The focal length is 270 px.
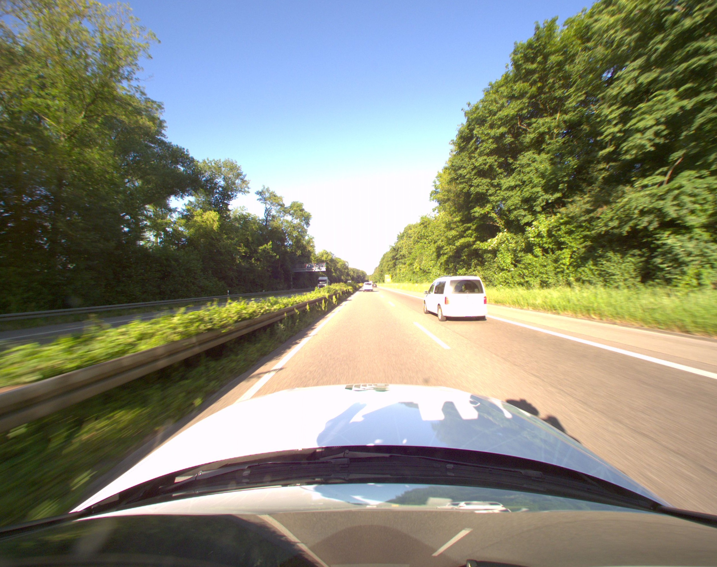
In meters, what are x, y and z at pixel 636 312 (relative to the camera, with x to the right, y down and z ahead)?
(8.77, 0.96, 8.64)

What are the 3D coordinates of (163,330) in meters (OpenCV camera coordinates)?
(-2.89, 0.69, 3.88)

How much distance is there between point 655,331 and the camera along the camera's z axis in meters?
7.83

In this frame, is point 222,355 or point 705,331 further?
point 705,331

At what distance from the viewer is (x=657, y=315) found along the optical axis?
7.97m

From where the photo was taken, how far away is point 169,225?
4225 centimetres

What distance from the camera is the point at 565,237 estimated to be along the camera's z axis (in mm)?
16286

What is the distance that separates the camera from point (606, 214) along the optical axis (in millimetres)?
13582

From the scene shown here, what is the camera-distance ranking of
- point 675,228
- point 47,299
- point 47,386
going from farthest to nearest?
1. point 47,299
2. point 675,228
3. point 47,386

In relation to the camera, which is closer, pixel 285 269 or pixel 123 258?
pixel 123 258

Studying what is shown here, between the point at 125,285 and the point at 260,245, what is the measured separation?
113ft

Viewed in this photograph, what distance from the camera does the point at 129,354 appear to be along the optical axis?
10.0ft

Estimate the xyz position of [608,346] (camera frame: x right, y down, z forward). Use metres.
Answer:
(5.62, 1.45, 6.14)

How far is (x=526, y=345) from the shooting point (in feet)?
20.6

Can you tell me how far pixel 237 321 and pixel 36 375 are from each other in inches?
127

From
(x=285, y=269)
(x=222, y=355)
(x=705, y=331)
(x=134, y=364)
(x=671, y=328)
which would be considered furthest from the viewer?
(x=285, y=269)

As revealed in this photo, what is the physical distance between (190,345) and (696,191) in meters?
16.2

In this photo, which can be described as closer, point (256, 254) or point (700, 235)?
point (700, 235)

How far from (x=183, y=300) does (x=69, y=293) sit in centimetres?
792

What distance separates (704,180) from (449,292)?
9.92 meters

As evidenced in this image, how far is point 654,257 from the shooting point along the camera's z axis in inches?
436

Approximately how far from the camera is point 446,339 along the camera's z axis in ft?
23.4

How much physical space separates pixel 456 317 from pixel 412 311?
15.7 ft
